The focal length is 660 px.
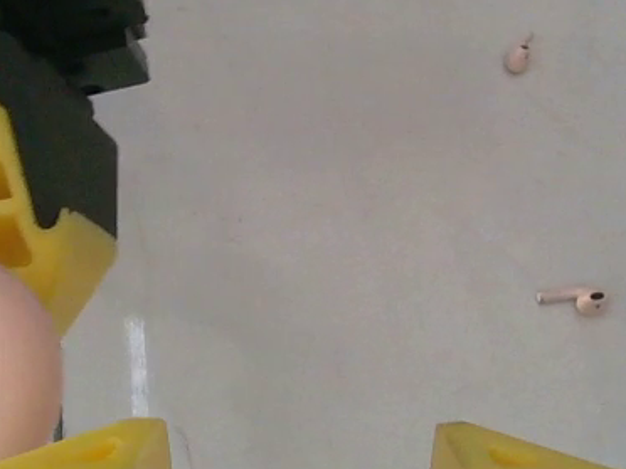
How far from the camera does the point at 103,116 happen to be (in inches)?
17.07

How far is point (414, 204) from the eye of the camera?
0.37 meters

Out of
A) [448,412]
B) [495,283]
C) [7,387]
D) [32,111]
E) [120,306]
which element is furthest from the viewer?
[120,306]

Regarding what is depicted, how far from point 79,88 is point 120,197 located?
0.779 feet

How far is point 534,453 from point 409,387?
25.2 centimetres

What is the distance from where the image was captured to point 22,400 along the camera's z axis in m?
0.10

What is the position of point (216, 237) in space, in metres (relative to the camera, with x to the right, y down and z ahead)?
(-0.056, 0.002, 0.381)

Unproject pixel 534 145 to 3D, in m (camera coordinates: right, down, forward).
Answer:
(0.124, -0.050, 0.373)

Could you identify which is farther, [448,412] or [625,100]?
[625,100]

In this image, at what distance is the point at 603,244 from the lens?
342mm

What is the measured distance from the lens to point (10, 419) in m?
0.10

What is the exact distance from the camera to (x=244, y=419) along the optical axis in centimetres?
33.4

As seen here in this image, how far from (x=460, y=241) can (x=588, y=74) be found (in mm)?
131

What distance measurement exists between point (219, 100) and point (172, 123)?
3.4 centimetres

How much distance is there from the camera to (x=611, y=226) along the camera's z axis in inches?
13.61

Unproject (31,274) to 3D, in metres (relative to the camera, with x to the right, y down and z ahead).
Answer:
(-0.055, 0.008, 0.127)

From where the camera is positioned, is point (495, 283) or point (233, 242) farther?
point (233, 242)

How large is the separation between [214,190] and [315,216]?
0.213 feet

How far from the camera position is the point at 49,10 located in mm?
149

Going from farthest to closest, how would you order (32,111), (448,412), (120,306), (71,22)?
(120,306), (448,412), (71,22), (32,111)

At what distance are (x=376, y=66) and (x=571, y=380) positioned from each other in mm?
216

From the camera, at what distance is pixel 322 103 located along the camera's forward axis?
409mm

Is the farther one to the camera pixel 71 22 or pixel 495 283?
pixel 495 283
